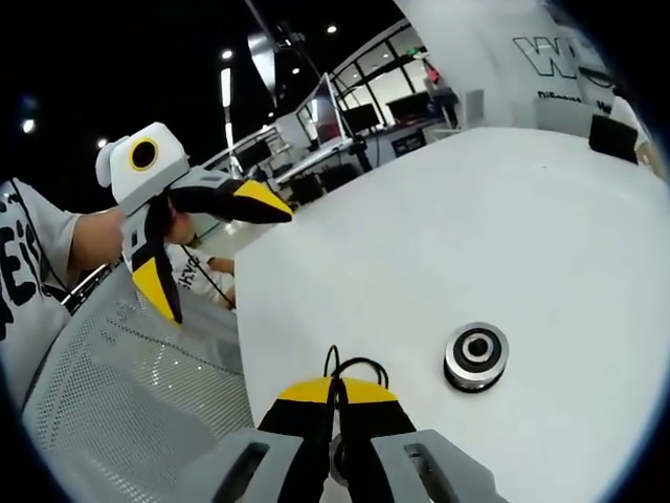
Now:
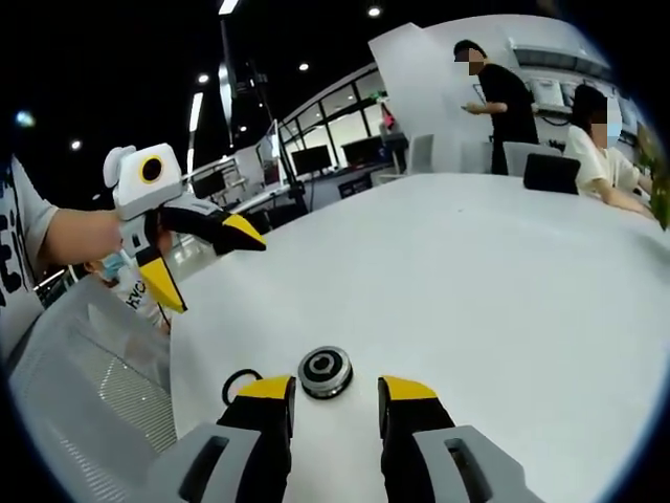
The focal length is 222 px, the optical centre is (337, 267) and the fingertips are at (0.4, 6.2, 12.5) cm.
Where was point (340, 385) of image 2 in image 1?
[492, 378]
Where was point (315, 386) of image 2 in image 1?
[466, 375]
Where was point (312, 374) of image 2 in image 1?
[464, 361]
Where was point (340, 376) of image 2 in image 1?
[498, 367]
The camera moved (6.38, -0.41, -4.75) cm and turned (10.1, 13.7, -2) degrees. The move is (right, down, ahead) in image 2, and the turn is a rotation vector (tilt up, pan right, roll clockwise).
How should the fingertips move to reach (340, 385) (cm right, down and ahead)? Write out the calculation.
In image 1: (492, 378)
Lens distortion: too large to triangulate
Depth: about 14.8 cm
Right of the camera: about 0.2 cm
Down from the camera: about 8.8 cm
From the fingertips = (right, down, depth) - fingertips = (0.2, 8.8, 14.8) - (0.4, 6.2, 12.5) = (-0.2, 2.6, 2.3) cm
Would the fingertips close on that exact spot? no
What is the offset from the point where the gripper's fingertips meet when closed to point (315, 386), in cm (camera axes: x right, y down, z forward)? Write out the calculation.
In image 1: (466, 375)
Lens distortion: too large to triangulate
Depth: about 14.6 cm
Right of the camera: about -1.6 cm
Down from the camera: about 8.7 cm
From the fingertips = (right, down, depth) - fingertips = (-1.6, 8.7, 14.6) - (0.4, 6.2, 12.5) = (-2.0, 2.5, 2.1) cm
Would the fingertips close on that exact spot? no
